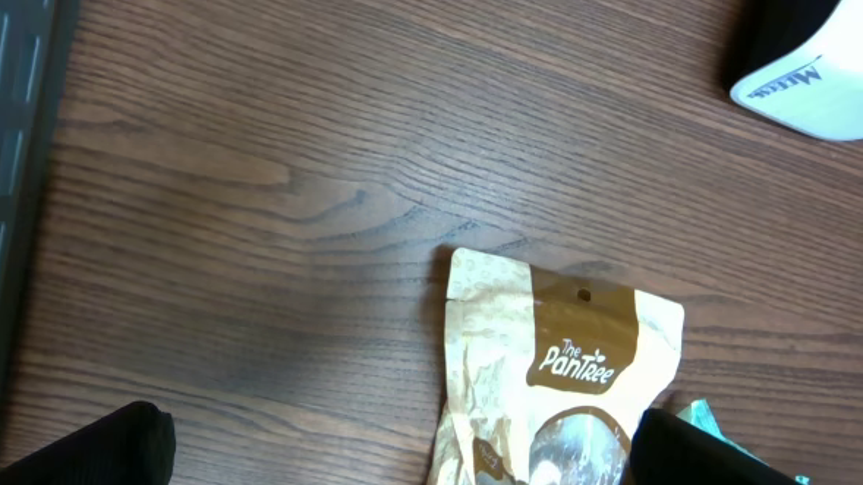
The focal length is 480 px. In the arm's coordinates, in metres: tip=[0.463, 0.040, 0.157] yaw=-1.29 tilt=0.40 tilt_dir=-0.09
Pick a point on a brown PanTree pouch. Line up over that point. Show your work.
Brown PanTree pouch: pixel (564, 342)
Where the gripper would land: (347, 299)
Gap right in the picture ≈ 0.105 m
Gap up in the picture ≈ -0.017 m
Picture right, in the arm's axes = (cos(yaw), sin(yaw)) = (cos(-1.29), sin(-1.29)) = (0.277, -0.961)
Picture up, in the arm's axes = (-sin(yaw), cos(yaw)) = (0.961, 0.277)
Move = gap right · picture right + gap up · picture up = 0.105 · (0.277, -0.961) + (-0.017) · (0.961, 0.277) = (0.013, -0.106) m
Target = tip + move = (0.463, 0.040) + (0.013, -0.106) = (0.476, -0.066) m
Distance to move = √(0.013² + (-0.106)²) = 0.107 m
Lined up already (within 0.02 m)? 0.107 ≥ 0.02, so no
